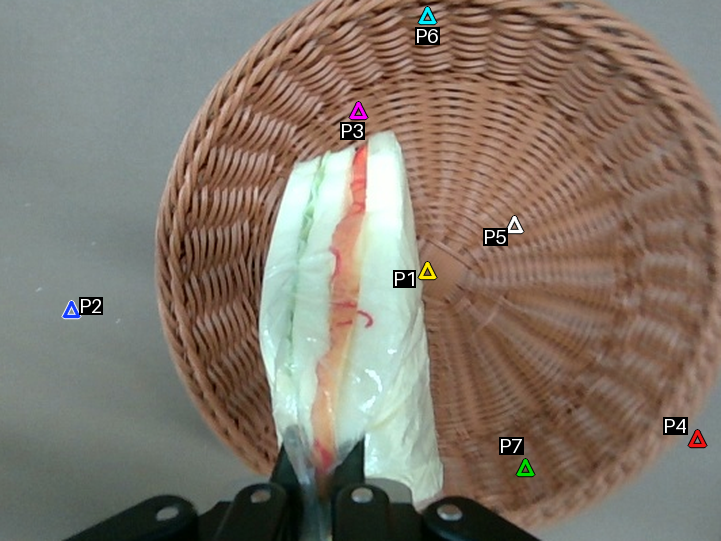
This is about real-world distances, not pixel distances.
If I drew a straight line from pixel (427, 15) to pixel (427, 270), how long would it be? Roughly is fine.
approx 0.13 meters
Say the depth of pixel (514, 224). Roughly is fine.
Looks like 0.29 meters.
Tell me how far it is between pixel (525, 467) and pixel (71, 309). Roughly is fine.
Roughly 0.29 meters.
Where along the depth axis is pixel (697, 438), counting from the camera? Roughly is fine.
It's about 0.33 meters away.
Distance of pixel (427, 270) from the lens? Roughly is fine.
Depth: 0.30 meters.
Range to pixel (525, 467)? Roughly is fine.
The depth is 0.30 meters.
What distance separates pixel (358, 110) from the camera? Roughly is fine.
Its depth is about 0.29 meters.
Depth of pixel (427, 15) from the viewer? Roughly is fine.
0.25 meters from the camera.
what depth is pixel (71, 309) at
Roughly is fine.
Somewhere near 0.33 meters.
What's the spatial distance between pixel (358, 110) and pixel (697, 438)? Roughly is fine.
It comes to 0.29 meters.
